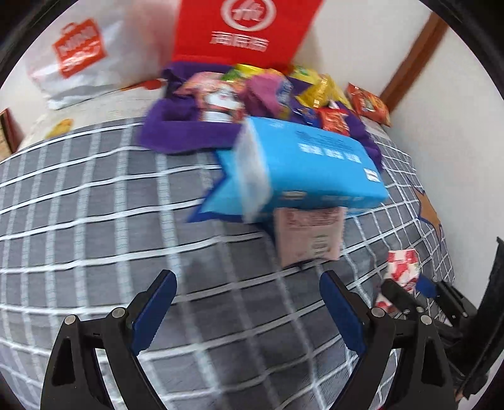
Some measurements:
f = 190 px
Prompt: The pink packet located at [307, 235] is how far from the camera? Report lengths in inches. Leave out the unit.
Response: 6.2

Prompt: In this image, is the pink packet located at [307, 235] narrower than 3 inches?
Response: yes

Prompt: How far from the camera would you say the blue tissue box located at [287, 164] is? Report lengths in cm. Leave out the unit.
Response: 14.0

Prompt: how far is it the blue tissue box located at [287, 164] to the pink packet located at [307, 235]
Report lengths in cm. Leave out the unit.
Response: 6.1

